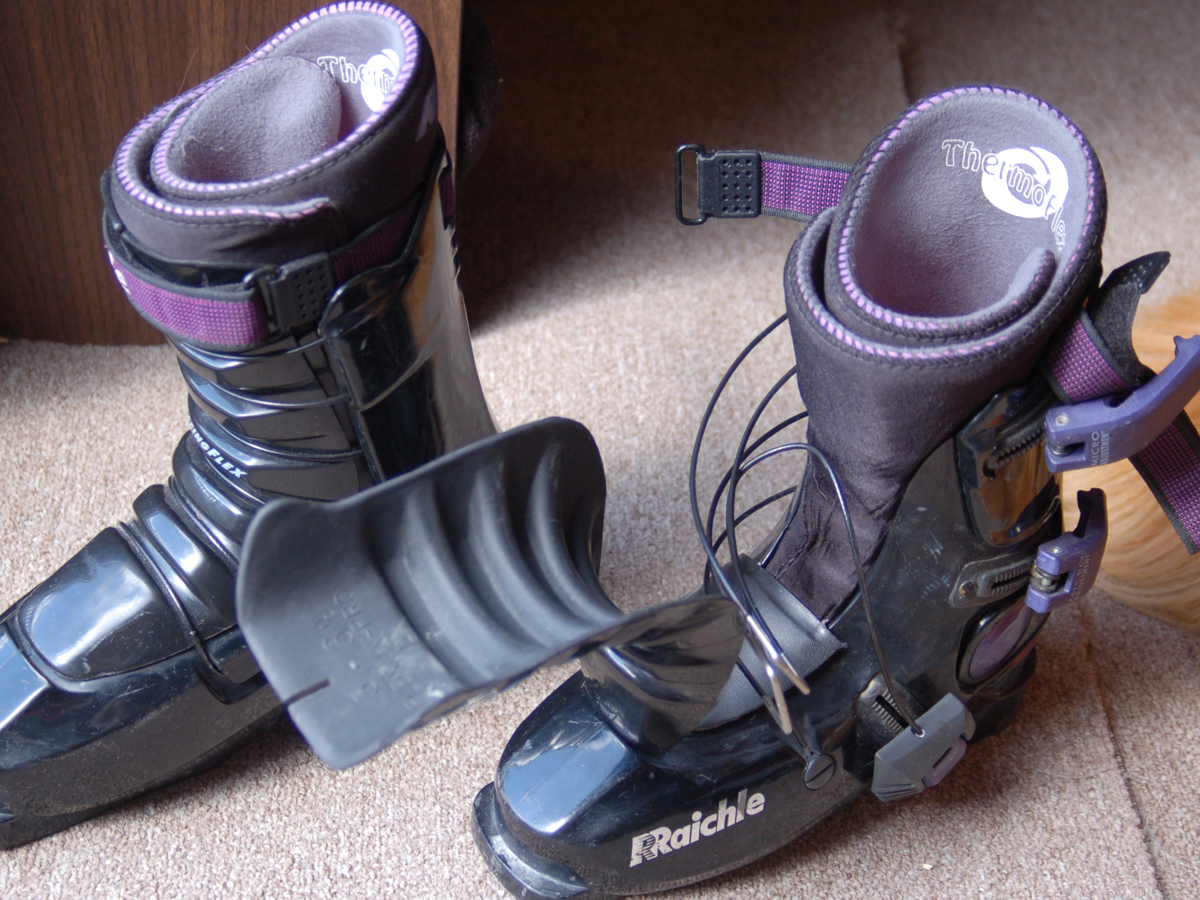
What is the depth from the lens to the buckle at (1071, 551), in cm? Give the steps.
Edges: (1090, 489), (1051, 611)
True size across the view ~ 5.7 cm
Apparent size = sqrt((1090 - 1051)**2 + (611 - 489)**2) = 128 px
Focal length ~ 2280 px
Distance = focal length * true size / apparent size = 2280 * 5.7 / 128 = 101.5 cm
